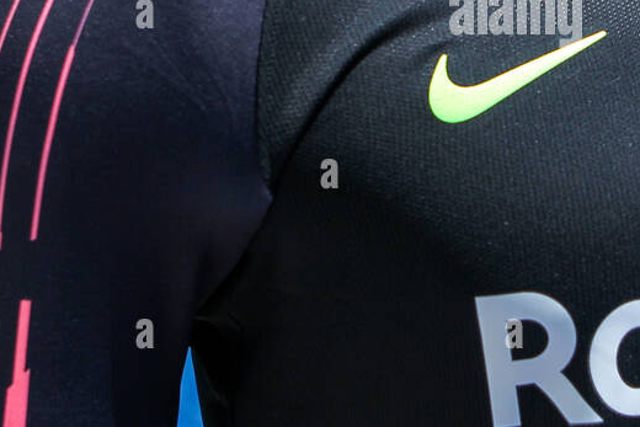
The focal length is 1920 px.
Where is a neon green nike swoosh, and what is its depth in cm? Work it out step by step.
Location: (494, 89)
Endpoints: (428, 106), (604, 33)
Span in the image = √((604 − 428)² + (106 − 33)²) = 191 px
Physical span ≈ 6.5 cm
Depth = focal length × physical span ÷ span in the image = 1920 × 6.5 ÷ 191 = 65.3 cm
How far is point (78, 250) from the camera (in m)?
0.629
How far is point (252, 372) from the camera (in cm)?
66.4
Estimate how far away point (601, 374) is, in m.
0.655
